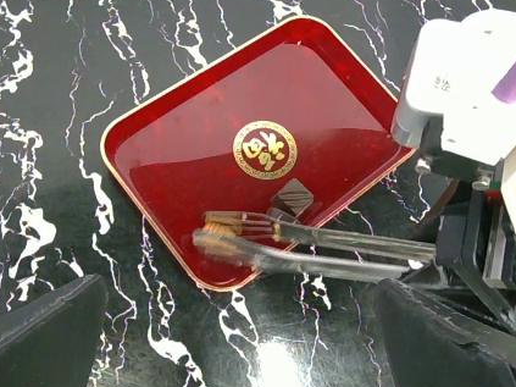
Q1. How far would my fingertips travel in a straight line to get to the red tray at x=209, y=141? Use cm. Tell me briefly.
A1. Roughly 27.4 cm.

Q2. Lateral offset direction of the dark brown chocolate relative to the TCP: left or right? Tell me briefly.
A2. My answer: right.

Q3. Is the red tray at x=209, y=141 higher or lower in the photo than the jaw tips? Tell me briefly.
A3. In the photo, the red tray at x=209, y=141 appears higher than the jaw tips.

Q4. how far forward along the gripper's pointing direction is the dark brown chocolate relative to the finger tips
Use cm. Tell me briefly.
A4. Around 18.8 cm forward.

